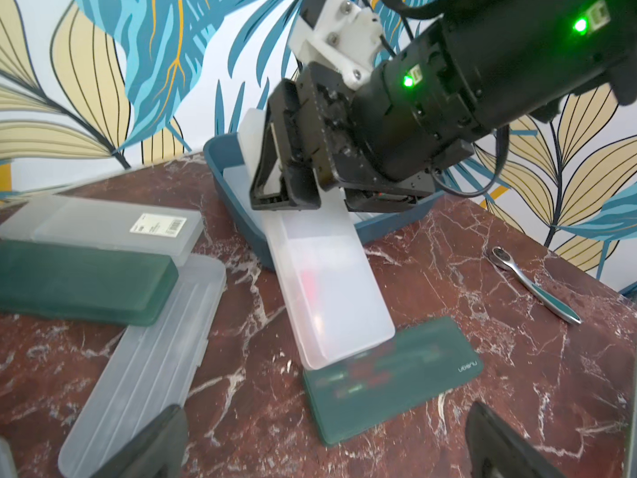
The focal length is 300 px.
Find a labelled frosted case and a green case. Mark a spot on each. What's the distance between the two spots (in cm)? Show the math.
Labelled frosted case: at (148, 374), depth ≈ 28.2 cm
Green case: at (44, 279), depth ≈ 30.4 cm
Offset across the image ≈ 14.4 cm
Depth offset = 30.4 − 28.2 = 2.2 cm
Total distance = √(offset across the image² + depth offset²) = √(14.4² + 2.2²) = 14.6 cm
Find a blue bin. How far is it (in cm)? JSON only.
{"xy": [222, 153], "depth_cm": 47.2}
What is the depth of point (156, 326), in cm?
32.0
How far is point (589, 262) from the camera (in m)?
0.578
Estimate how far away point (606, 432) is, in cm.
34.0
